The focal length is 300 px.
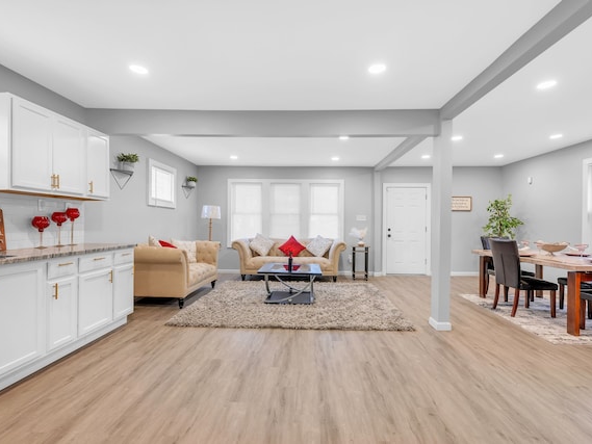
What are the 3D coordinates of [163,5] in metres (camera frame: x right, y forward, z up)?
(-0.83, 1.93, 1.36)

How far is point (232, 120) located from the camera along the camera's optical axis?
366 centimetres

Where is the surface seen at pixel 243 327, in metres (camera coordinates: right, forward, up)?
(-0.58, 3.44, -1.19)

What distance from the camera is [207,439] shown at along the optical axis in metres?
1.67

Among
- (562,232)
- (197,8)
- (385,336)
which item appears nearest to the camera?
(197,8)

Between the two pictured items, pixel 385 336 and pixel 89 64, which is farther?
pixel 385 336

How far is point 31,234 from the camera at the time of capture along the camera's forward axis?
3.03 metres

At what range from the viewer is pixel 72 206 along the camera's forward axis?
3.56m

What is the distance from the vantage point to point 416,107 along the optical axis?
3.46 m

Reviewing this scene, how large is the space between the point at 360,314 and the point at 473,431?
83.7 inches

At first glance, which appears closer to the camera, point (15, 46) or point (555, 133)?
point (15, 46)

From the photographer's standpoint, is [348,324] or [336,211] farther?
[336,211]

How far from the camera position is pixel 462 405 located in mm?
1984

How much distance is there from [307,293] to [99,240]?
301cm

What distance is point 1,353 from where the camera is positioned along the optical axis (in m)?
2.09

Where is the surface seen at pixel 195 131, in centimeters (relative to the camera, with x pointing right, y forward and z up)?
(-122, 371, 110)

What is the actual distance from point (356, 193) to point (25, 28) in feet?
19.6

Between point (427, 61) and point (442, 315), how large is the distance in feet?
8.63

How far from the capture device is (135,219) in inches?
188

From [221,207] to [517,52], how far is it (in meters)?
6.14

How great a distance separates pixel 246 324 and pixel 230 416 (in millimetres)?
1599

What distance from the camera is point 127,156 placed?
4.27m

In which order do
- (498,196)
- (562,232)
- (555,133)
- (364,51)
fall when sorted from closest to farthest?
(364,51) < (555,133) < (562,232) < (498,196)
